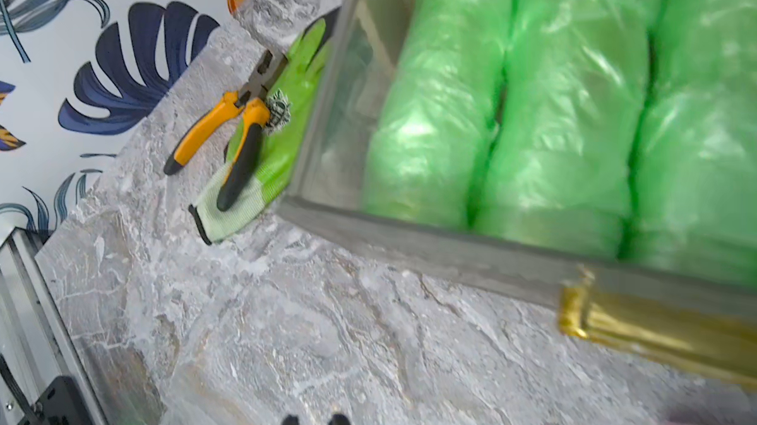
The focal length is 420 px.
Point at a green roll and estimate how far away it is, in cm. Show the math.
Location: (435, 132)
Edge pixels: (399, 61), (500, 90)
Size in the image = sqrt((500 - 399)^2 + (90 - 61)^2) = 105 px
Physical size ≈ 3.3 cm
Distance = focal length * physical size / size in the image = 420 * 3.3 / 105 = 13.2 cm
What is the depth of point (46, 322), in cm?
43.5
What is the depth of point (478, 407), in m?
0.263
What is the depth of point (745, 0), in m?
0.101
